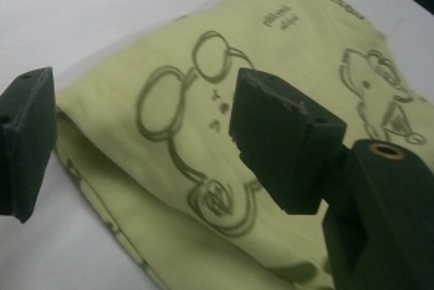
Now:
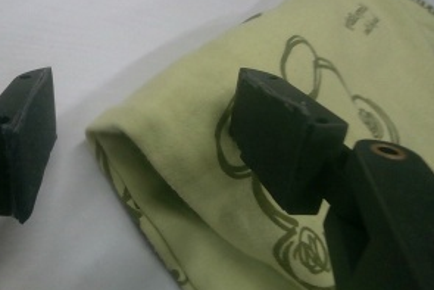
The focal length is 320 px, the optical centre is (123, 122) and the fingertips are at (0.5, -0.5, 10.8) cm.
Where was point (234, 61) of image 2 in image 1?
[152, 51]
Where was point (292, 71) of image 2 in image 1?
[202, 58]
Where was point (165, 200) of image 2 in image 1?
[100, 165]
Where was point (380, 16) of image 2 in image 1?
[300, 15]
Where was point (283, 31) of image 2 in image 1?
[199, 27]
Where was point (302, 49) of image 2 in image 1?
[214, 41]
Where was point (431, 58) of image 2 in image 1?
[343, 48]
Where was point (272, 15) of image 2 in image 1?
[196, 16]
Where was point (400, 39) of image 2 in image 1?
[315, 32]
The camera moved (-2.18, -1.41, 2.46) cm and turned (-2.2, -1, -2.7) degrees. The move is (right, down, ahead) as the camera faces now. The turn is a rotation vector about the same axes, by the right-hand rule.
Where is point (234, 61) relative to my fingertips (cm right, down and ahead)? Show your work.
In image 1: (152, 51)
Lens distortion: small
Without the rotation = (152, 51) rotated by (2.2, 1, 2.7) degrees = (162, 39)
Disparity in x = 162 − 234 = -72 px
Pixels from centre = 162 − 123 = 39 px
Depth = (focal length × move right − pixels from centre × move ahead) / disparity = (320 × (-2.18) − 39 × 2.46) / (-72) = (-697.6 − 95.94) / (-72) = -793.54 / (-72) = 11.0 cm
Right of the camera = (x − centre x) × depth / focal length = (234 − 123) × 11.0 / 320 = 3.8 cm
Down from the camera = (y − centre y) × depth / focal length = (61 − 122) × 11.0 / 320 = -2.1 cm
From the fingertips = (right, down, depth) − fingertips = (3.8, -2.1, 11.0) − (0.5, -0.5, 10.8) = (3.3, -1.6, 0.2) cm
Would the fingertips close on that exact spot? maybe
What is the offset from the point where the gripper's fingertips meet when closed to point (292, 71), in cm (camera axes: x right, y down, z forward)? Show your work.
In image 1: (202, 58)
Lens distortion: small
Without the rotation = (202, 58) rotated by (2.2, 1, 2.7) degrees = (212, 49)
Disparity in x = 212 − 292 = -80 px
Pixels from centre = 212 − 123 = 89 px
Depth = (focal length × move right − pixels from centre × move ahead) / disparity = (320 × (-2.18) − 89 × 2.46) / (-80) = (-697.6 − 218.94) / (-80) = -916.54 / (-80) = 11.5 cm
Right of the camera = (x − centre x) × depth / focal length = (292 − 123) × 11.5 / 320 = 6.1 cm
Down from the camera = (y − centre y) × depth / focal length = (71 − 122) × 11.5 / 320 = -1.8 cm
From the fingertips = (right, down, depth) − fingertips = (6.1, -1.8, 11.5) − (0.5, -0.5, 10.8) = (5.6, -1.3, 0.7) cm
Would the fingertips close on that exact spot? no
